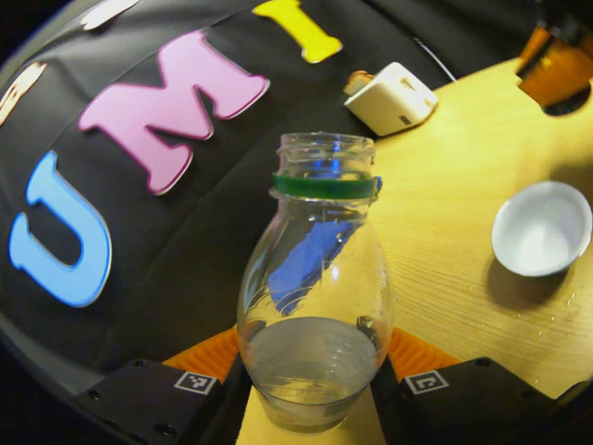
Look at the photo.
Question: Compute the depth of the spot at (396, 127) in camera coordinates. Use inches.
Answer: 21in from the camera.

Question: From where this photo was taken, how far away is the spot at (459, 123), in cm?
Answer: The spot at (459, 123) sits about 34cm away.

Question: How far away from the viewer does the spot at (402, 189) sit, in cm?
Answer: Estimated at 38cm.

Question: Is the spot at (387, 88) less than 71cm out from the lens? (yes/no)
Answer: yes

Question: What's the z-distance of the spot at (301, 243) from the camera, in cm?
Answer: About 8cm from the camera.

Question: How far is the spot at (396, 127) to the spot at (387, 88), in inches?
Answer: It's about 5in.

